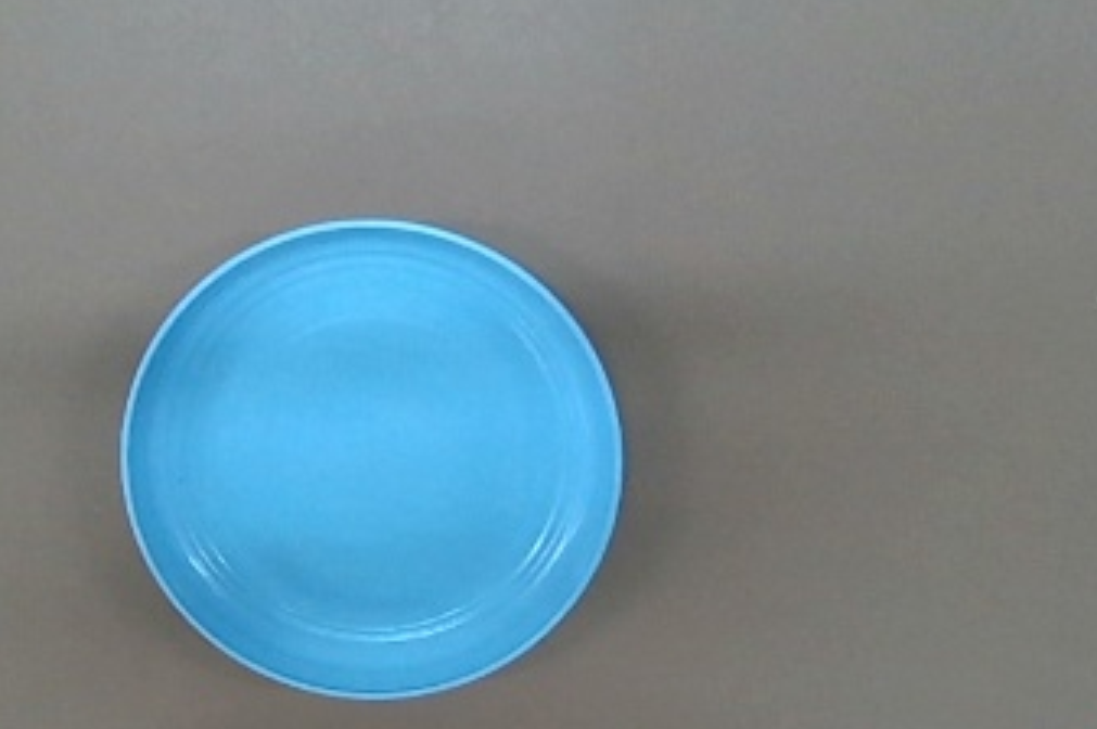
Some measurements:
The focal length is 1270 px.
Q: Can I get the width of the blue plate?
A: approx. 19.7 centimetres
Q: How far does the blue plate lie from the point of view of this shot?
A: approx. 51.5 centimetres
